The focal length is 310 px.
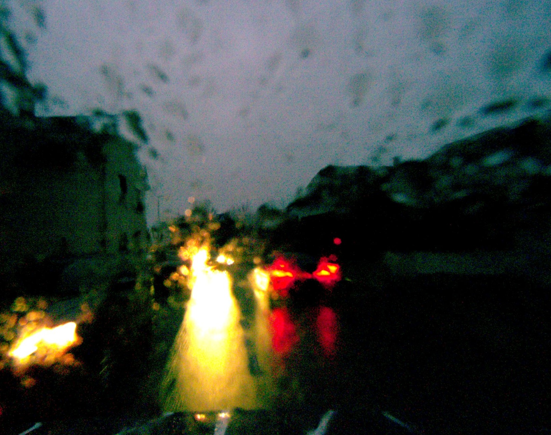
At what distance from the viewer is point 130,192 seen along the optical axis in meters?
15.9

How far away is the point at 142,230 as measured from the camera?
1845 centimetres

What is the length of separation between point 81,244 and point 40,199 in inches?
108

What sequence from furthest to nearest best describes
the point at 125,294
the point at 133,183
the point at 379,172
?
the point at 379,172 → the point at 133,183 → the point at 125,294

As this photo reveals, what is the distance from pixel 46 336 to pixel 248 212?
146ft

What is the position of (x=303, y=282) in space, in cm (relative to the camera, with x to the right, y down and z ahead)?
(70, 171, 827)

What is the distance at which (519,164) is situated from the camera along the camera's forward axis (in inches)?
738

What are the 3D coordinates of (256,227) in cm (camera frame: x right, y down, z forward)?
(-307, 152, 4760)

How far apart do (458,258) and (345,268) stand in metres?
4.39

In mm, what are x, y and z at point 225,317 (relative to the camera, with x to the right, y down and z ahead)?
(-1269, 2536, 7654)

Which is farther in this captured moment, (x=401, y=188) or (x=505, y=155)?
(x=401, y=188)

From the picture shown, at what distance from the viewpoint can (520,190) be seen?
61.0 feet

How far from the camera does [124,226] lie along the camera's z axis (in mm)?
14535

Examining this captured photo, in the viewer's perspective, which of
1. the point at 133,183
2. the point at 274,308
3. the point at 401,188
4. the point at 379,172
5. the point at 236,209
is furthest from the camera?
the point at 236,209

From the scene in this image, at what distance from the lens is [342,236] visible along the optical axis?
48.6ft

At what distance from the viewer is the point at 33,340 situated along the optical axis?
2.34 metres

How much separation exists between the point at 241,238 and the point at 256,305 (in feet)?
131

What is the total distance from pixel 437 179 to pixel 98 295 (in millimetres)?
23230

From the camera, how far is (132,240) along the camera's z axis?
1595cm

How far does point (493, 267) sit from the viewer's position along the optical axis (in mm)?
10994

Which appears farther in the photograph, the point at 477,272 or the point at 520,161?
the point at 520,161

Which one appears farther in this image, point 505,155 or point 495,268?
point 505,155

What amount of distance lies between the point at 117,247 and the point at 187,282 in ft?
12.1
